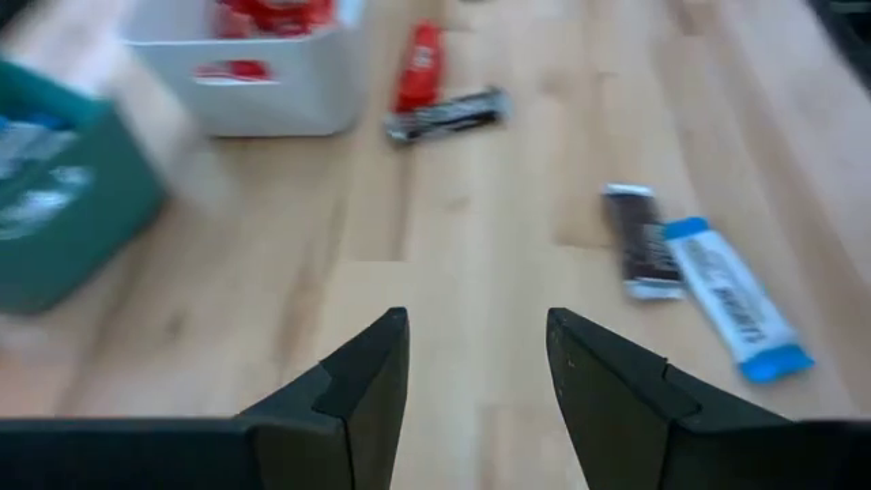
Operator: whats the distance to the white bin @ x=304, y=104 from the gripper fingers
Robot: 23.3 cm
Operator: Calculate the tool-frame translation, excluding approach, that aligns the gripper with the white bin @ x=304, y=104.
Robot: Left 9.9 cm, up 4.6 cm
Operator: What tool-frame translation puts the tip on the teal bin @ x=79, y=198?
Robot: Left 20.4 cm, up 0.1 cm, forward 13.2 cm
